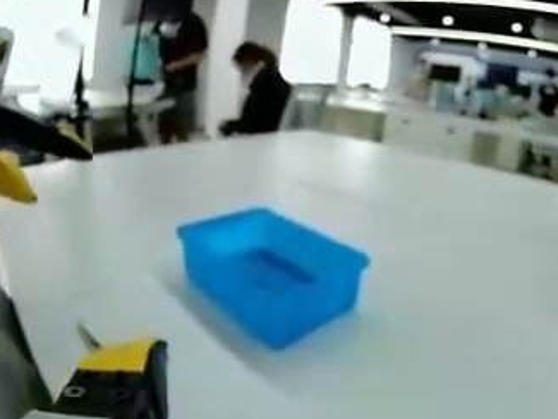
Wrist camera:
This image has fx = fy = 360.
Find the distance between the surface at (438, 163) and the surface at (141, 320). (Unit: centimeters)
About 93.9 cm
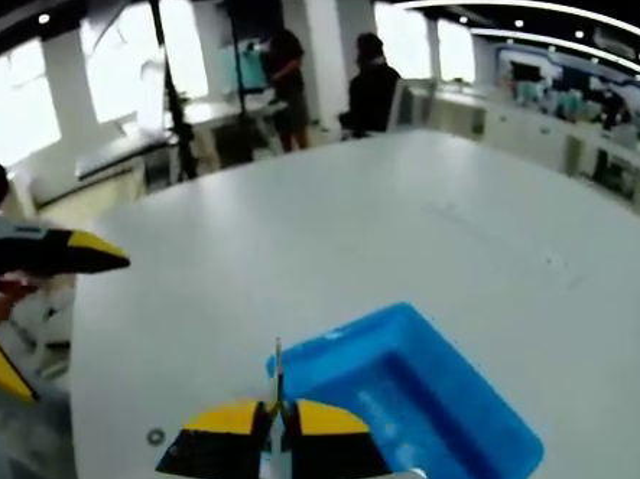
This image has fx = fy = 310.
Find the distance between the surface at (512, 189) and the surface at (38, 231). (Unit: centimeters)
About 77.5 cm
